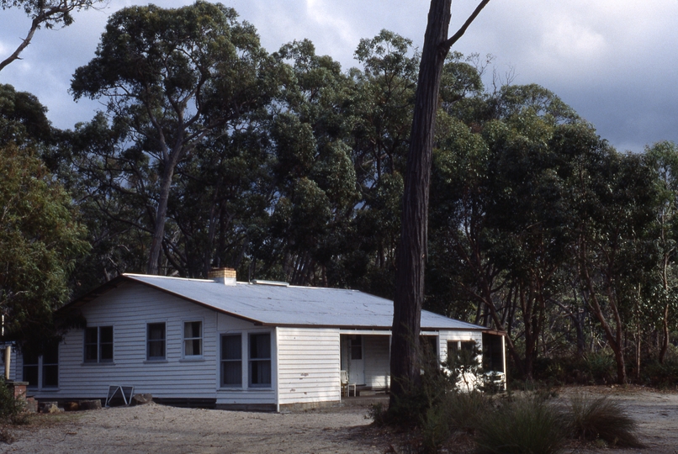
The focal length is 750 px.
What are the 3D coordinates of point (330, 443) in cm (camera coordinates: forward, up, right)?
(1132, -328, -13)

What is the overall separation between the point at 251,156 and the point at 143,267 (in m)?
10.9

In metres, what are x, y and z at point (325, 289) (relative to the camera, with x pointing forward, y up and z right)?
(27.67, -2.32, -0.48)

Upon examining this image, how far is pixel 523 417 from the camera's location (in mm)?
8758

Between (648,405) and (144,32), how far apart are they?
80.3 feet

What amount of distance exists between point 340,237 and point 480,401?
2301cm

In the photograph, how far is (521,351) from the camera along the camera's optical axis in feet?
117

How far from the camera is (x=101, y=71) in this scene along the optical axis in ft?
108

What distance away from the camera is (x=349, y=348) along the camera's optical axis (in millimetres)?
24703

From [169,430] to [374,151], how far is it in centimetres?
2481

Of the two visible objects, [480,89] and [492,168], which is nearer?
[492,168]

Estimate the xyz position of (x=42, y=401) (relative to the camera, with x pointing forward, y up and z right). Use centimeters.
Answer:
(2333, -544, -925)

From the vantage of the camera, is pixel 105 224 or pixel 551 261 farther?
pixel 105 224

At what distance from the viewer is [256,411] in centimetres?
1844

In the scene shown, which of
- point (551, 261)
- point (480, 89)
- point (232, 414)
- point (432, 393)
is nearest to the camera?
point (432, 393)

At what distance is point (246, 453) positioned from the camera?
34.8 ft

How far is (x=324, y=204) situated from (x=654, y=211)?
13445mm

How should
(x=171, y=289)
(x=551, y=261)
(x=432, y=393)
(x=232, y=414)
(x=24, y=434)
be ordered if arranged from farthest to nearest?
(x=551, y=261)
(x=171, y=289)
(x=232, y=414)
(x=24, y=434)
(x=432, y=393)

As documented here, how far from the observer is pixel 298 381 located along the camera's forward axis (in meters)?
19.1

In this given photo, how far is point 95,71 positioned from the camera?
33062mm

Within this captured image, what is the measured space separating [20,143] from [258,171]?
1049 cm

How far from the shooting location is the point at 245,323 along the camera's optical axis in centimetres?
1911

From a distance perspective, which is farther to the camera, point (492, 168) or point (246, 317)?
point (492, 168)
